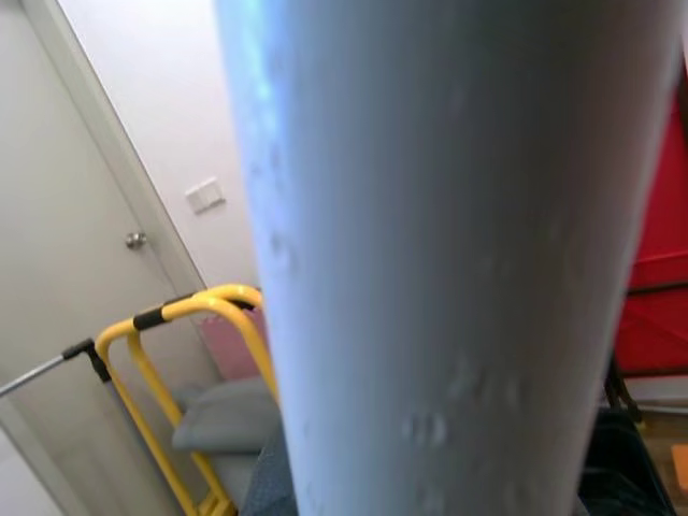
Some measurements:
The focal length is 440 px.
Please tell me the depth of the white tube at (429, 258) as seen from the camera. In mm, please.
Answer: 40
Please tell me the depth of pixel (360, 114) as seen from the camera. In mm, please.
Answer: 41
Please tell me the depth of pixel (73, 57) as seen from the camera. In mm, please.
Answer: 1223
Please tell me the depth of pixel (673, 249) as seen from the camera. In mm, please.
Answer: 790
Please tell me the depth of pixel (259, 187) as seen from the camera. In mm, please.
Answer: 51
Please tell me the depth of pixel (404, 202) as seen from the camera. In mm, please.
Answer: 41
